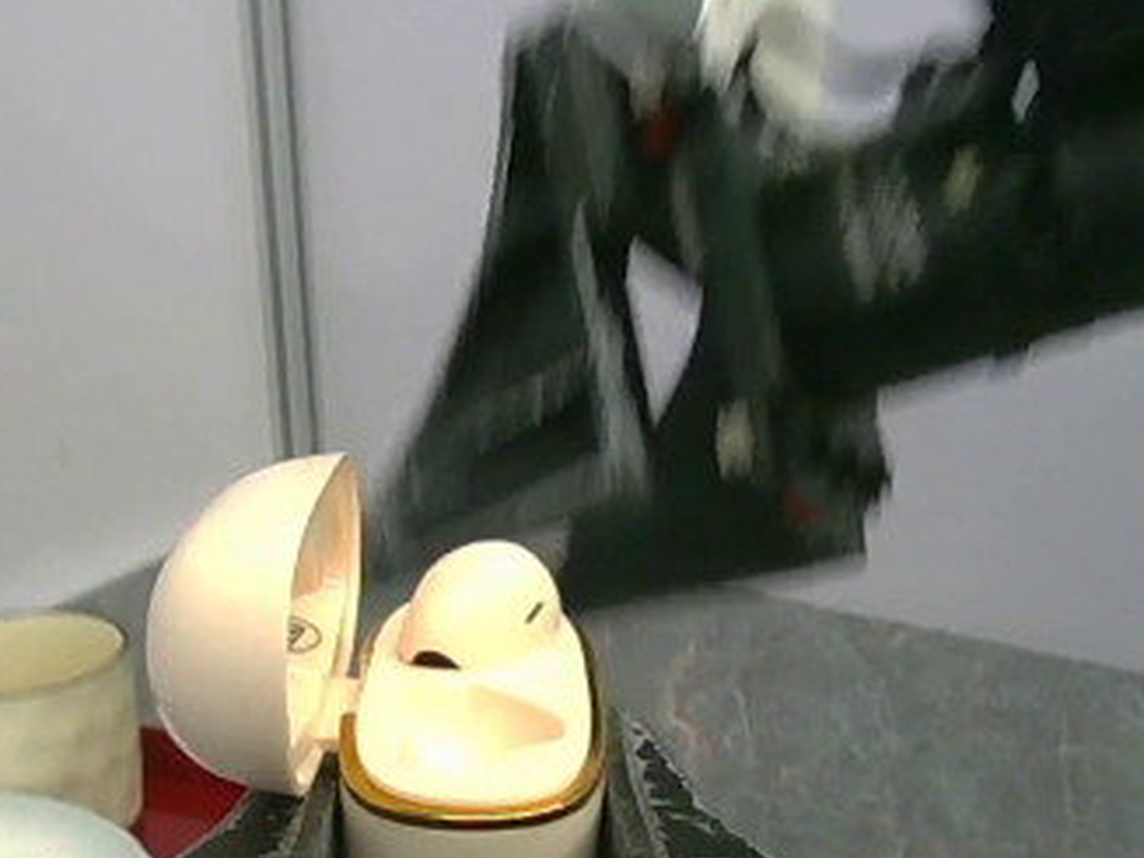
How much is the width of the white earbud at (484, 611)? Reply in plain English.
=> The white earbud at (484, 611) measures 1.6 centimetres across.
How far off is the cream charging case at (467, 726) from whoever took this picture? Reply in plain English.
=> The camera is separated from the cream charging case at (467, 726) by 11.8 centimetres.
